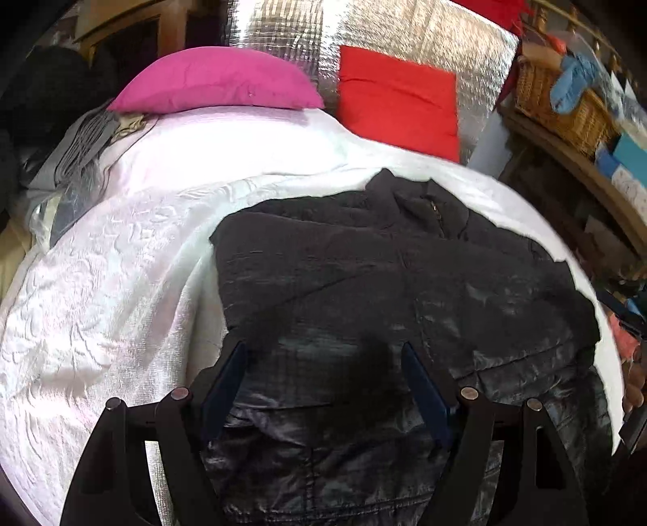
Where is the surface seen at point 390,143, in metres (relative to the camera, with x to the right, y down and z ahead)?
(0.170, -0.336, 0.538)

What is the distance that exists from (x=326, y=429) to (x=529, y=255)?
38.0cm

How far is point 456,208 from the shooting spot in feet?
1.039

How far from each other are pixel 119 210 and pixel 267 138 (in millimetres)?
262

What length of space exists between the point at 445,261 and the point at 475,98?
83.7cm

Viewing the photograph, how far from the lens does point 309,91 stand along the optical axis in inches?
12.22

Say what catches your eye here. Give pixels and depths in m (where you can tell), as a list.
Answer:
- wicker basket [579,123]
- dark jacket [384,308]: 0.161 m
- pink pillow [218,81]: 0.273 m
- red cushion [398,99]: 0.532 m
- bed [101,316]

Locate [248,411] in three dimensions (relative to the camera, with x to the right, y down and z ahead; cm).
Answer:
(-3.7, 6.6, 10.7)

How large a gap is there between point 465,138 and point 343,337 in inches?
37.77

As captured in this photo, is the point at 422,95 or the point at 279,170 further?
the point at 422,95

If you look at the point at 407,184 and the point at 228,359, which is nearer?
the point at 228,359

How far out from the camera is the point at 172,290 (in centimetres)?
18.6

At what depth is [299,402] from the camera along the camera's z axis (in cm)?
11.0

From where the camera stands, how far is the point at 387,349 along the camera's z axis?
138 millimetres

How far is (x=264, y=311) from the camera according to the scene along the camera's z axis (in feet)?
0.480

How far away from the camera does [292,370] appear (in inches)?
4.76

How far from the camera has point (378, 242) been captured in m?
0.215
